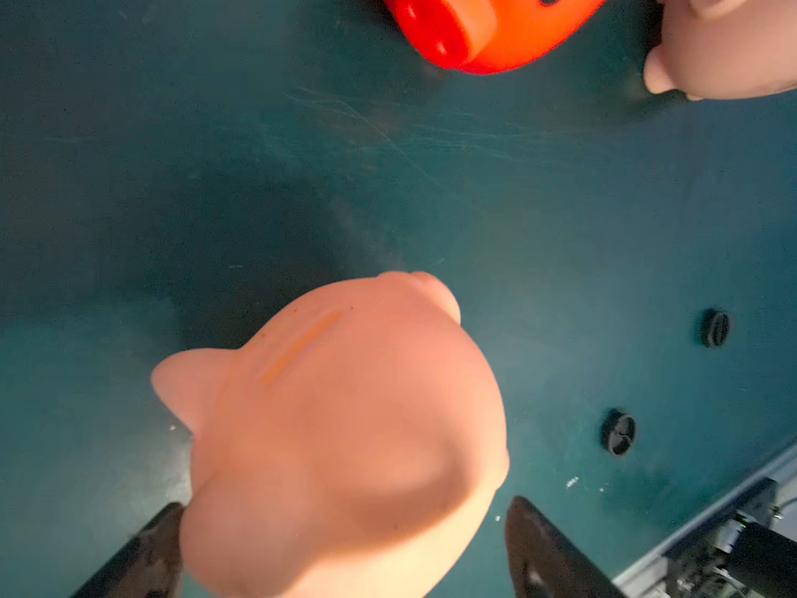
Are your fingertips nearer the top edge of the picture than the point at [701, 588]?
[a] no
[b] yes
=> [b] yes
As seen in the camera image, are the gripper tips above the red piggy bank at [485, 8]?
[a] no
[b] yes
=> [a] no
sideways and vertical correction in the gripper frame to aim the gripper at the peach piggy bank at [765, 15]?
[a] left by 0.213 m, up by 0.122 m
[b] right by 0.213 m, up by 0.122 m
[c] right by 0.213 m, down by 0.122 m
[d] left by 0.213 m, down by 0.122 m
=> [b] right by 0.213 m, up by 0.122 m
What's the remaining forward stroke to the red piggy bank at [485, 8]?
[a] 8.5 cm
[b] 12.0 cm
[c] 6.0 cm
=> [a] 8.5 cm
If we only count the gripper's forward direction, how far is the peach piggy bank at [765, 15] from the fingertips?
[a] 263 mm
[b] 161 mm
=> [b] 161 mm
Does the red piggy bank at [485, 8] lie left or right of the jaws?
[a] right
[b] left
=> [a] right
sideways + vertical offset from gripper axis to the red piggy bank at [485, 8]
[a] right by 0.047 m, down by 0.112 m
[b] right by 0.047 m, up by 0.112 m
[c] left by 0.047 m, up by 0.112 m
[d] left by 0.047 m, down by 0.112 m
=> [b] right by 0.047 m, up by 0.112 m
